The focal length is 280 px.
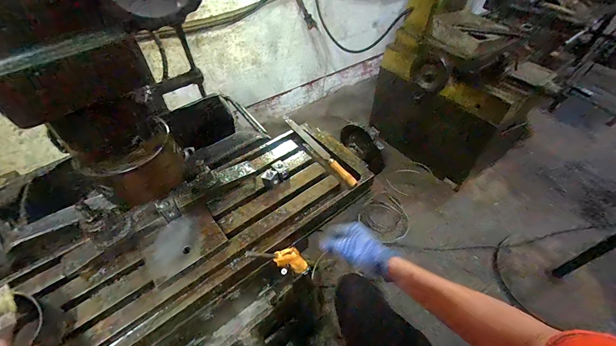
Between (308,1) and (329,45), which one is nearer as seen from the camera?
(308,1)

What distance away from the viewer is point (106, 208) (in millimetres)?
465

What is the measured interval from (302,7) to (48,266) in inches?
66.45

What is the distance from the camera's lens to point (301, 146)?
70.4cm

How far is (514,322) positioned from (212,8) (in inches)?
67.00

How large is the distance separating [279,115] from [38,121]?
1801 mm

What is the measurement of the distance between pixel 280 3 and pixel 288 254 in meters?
1.55

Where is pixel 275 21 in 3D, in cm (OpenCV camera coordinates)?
(-18.5, -87.0, 162.6)

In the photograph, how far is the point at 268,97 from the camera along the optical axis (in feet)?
6.60

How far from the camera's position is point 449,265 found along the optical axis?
2.519 ft

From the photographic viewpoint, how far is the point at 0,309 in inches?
15.56

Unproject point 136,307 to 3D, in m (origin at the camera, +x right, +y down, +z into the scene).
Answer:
(-0.269, 0.211, 0.444)

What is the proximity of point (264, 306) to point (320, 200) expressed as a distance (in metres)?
0.26

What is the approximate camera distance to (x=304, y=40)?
183.3 centimetres

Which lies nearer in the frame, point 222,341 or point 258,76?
point 222,341

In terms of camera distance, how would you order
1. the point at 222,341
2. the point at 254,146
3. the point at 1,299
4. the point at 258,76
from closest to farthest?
the point at 1,299 < the point at 222,341 < the point at 254,146 < the point at 258,76

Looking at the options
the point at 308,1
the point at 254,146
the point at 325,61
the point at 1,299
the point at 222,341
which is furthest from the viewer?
the point at 325,61

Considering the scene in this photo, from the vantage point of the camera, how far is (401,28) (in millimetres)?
1506

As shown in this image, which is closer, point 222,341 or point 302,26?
point 222,341

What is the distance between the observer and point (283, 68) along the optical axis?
6.308 ft

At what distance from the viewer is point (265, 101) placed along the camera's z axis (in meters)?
2.01

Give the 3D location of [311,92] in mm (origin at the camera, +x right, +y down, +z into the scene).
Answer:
(25, -623, 2199)

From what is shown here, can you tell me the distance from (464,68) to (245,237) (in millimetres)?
1028
